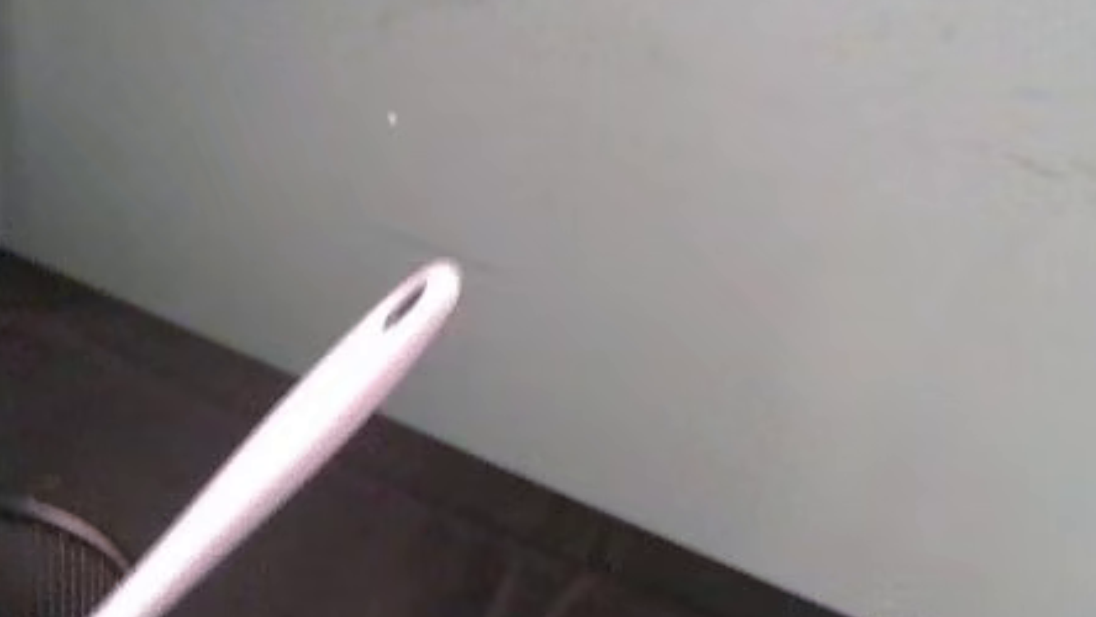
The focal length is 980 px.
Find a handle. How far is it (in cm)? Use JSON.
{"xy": [371, 359], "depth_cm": 16.5}
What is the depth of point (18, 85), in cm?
87.6
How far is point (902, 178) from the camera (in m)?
0.615
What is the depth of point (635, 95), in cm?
66.0
